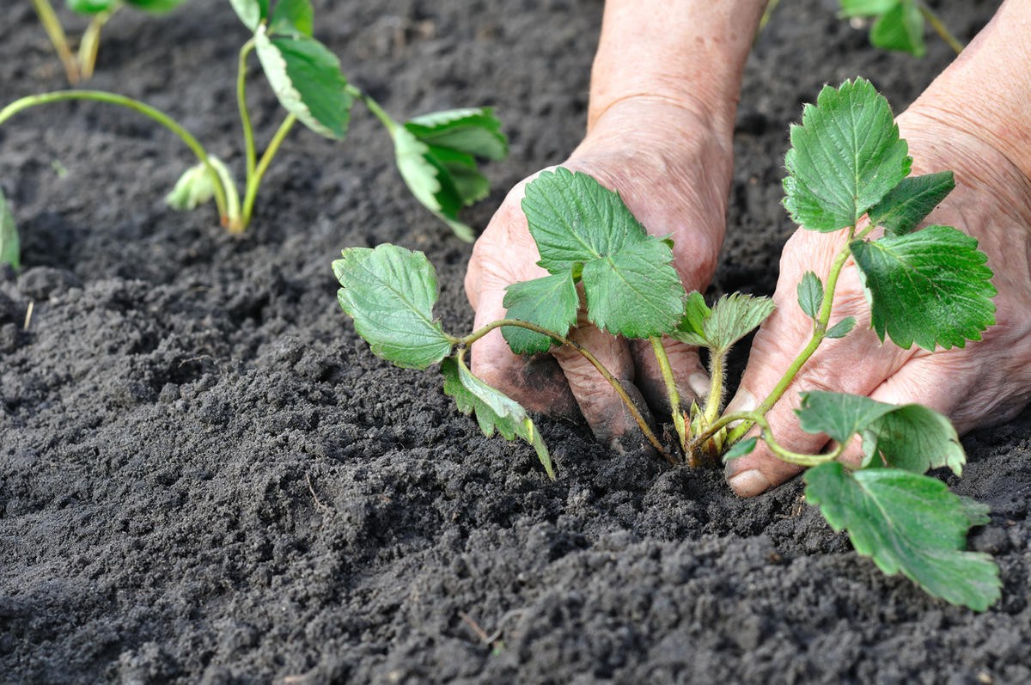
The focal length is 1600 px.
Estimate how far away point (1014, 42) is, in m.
0.650
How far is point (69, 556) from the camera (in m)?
0.617
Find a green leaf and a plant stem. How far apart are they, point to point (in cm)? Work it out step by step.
Green leaf: at (906, 529), depth ≈ 53.6 cm
Plant stem: at (582, 354), depth ≈ 61.8 cm
Offset in the image plane ≈ 12.0 cm
Depth offset = 61.8 - 53.6 = 8.2 cm
Total distance = √(offset in the image plane² + depth offset²) = √(12.0² + 8.2²) = 14.5 cm
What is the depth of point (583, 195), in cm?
61.4
